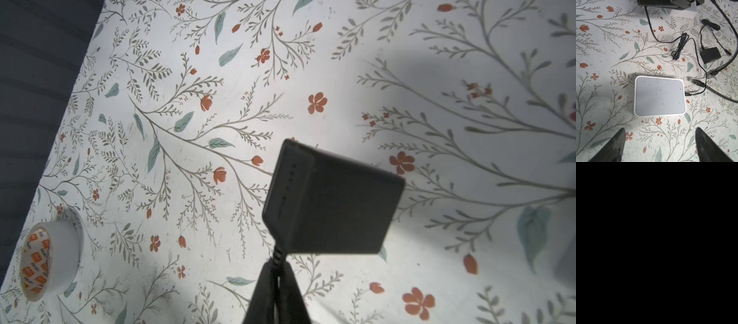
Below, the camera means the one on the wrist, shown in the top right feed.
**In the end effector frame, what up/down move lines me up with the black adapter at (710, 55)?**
Up: 0.034m

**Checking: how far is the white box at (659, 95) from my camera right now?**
0.176m

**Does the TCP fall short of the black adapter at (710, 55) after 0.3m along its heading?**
No

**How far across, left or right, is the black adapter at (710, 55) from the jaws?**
Right: 0.144m

